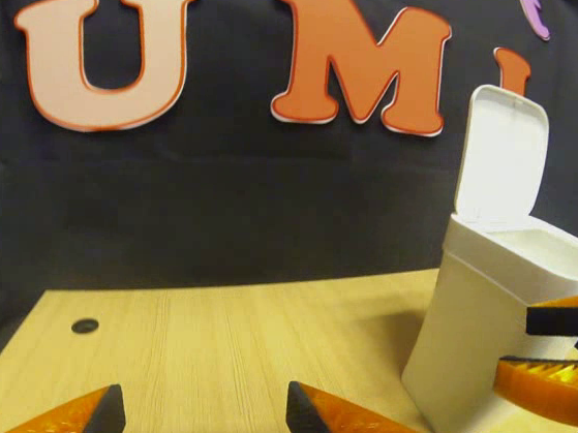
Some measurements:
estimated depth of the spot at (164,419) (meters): 0.31
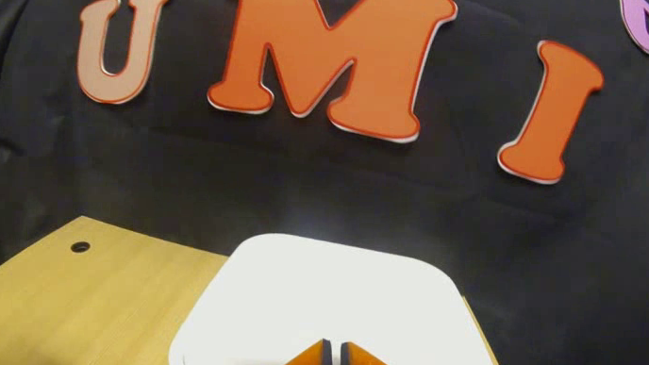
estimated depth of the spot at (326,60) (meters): 0.42
